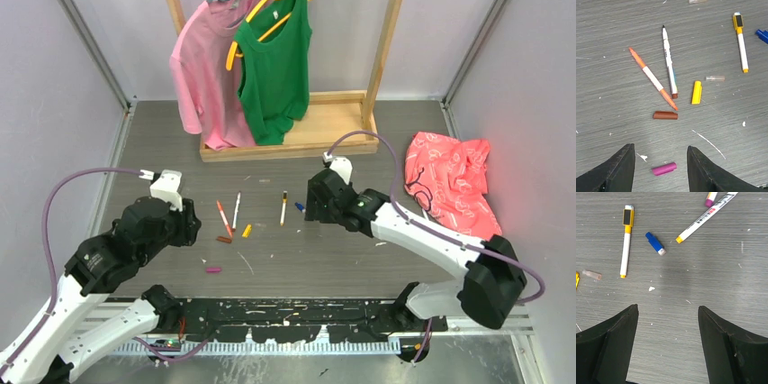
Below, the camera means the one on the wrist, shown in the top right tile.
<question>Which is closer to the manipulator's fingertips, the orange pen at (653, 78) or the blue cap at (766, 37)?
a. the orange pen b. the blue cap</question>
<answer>a</answer>
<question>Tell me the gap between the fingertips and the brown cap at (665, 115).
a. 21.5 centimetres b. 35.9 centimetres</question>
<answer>a</answer>
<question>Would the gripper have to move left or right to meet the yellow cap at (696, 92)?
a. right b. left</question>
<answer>a</answer>
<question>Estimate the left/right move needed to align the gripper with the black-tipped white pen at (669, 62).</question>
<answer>right 1.3 centimetres</answer>
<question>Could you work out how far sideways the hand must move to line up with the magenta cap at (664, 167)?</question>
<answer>right 0.4 centimetres</answer>
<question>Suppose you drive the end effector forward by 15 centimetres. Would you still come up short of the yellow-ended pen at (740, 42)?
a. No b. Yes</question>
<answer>b</answer>
